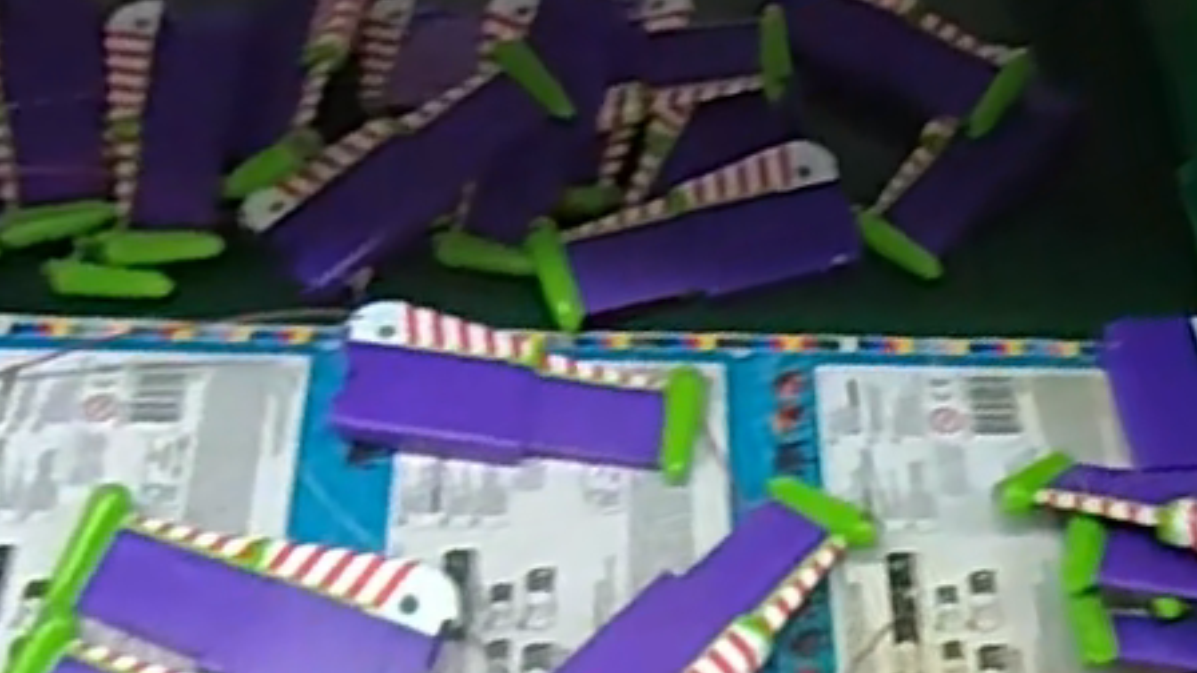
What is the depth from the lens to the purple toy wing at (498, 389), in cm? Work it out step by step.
Edges: (341, 366), (706, 431)
True span parallel to the image plane ≈ 12.5 cm
Span in the image = √((706 - 341)² + (431 - 366)²) = 371 px
Focal length ≈ 1520 px
Distance from the camera = focal length × true span / span in the image = 1520 × 12.5 / 371 = 51.2 cm
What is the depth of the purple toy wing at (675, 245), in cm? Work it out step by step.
Edges: (541, 295), (846, 194)
True span parallel to the image plane ≈ 11.8 cm
Span in the image = √((846 - 541)² + (295 - 194)²) = 321 px
Distance from the camera = focal length × true span / span in the image = 1520 × 11.8 / 321 = 55.9 cm
